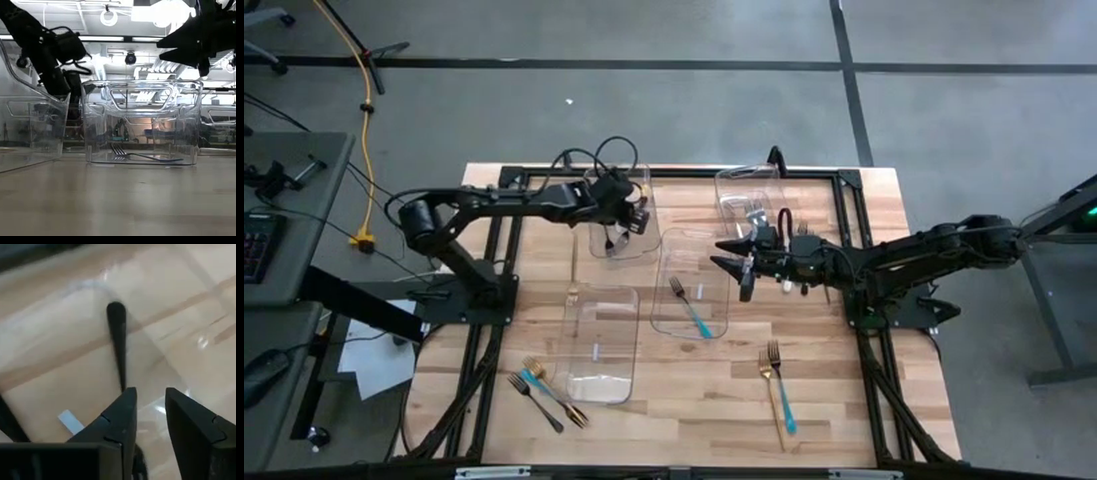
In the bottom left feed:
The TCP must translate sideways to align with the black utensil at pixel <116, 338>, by 24 mm to the left.
